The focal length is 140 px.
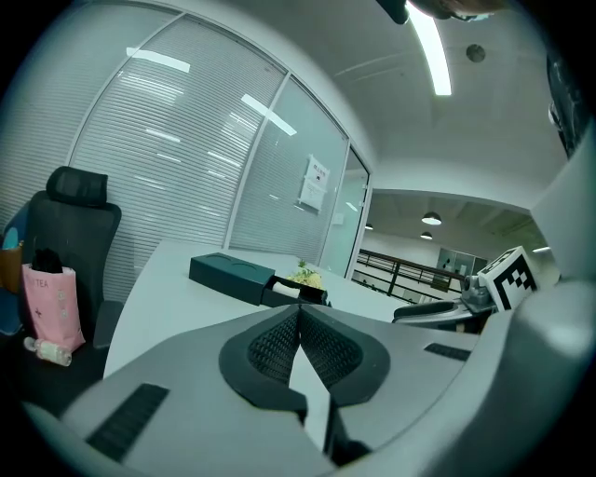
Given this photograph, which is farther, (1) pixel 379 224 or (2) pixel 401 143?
(1) pixel 379 224

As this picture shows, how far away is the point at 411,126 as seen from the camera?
2.104 metres

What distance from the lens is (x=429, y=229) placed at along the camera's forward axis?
3023mm

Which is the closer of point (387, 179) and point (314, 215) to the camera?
point (314, 215)

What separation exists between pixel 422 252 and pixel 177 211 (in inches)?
186.53

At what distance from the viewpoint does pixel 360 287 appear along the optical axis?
794 millimetres

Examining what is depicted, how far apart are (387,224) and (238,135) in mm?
4129

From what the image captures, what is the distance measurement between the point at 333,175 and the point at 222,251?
1.496 m

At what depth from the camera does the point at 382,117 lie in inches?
88.90

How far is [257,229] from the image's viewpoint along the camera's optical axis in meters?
1.073

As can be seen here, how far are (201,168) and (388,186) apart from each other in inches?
117.75

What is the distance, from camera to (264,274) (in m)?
0.427

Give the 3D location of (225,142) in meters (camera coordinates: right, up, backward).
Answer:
(-0.482, 0.638, -0.763)

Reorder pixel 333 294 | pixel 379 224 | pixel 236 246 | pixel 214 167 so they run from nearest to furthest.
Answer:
pixel 333 294 → pixel 214 167 → pixel 236 246 → pixel 379 224

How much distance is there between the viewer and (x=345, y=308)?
0.473 metres

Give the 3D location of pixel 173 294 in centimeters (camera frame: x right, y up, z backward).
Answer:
(-31.2, -14.1, -26.9)

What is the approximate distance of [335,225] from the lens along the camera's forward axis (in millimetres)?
1961

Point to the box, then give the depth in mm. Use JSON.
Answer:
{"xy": [233, 273], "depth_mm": 366}
